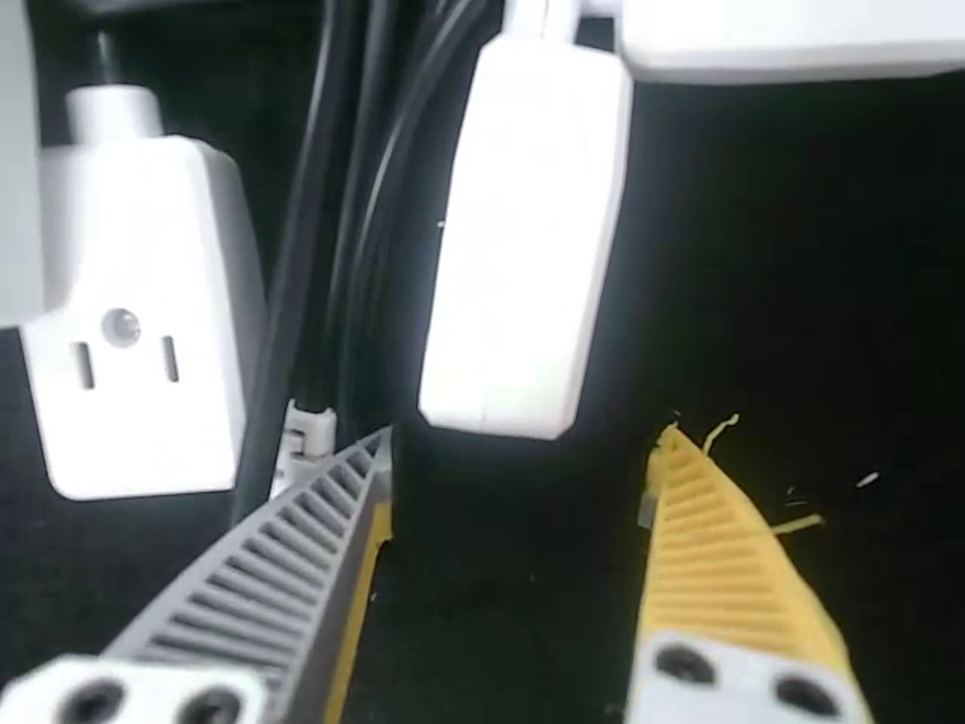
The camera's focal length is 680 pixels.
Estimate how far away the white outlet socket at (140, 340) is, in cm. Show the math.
Physical size ≈ 5.0 cm
Edge pixels: (123, 495), (164, 137)
Size in pixels = sqrt((164 - 123)^2 + (495 - 137)^2) = 360 px
Depth = focal length * physical size / size in pixels = 680 * 5.0 / 360 = 9.4 cm
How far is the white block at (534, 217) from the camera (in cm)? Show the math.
Physical size ≈ 2.0 cm
Edge pixels: (447, 203), (614, 231)
Size in pixels = sqrt((614 - 447)^2 + (231 - 203)^2) = 169 px
Depth = focal length * physical size / size in pixels = 680 * 2.0 / 169 = 8.0 cm
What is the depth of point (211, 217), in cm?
9.1
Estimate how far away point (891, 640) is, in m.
0.133
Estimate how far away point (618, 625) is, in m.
0.133
